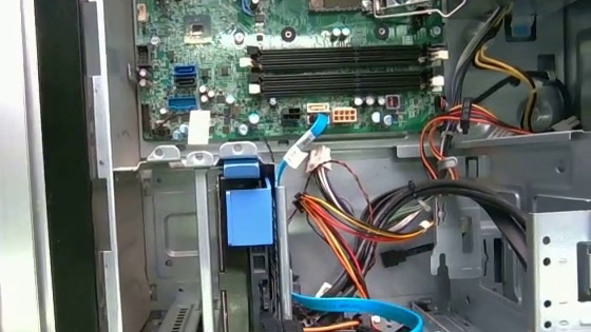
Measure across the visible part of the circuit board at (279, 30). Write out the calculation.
True size ≈ 24.5 cm
Endpoints: (136, 30), (442, 30)
Size in the image = 442 - 136 = 306 px
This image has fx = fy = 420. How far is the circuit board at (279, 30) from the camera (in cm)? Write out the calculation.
Distance from the camera = focal length · true size / size in the image = 420 · 24.5 / 306 = 33.6 cm
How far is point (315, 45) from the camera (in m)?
0.333
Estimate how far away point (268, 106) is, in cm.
33.2
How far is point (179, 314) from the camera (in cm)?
31.9
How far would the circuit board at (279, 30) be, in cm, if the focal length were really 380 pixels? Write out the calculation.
Distance from the camera = focal length · true size / size in the image = 380 · 24.5 / 306 = 30.4 cm
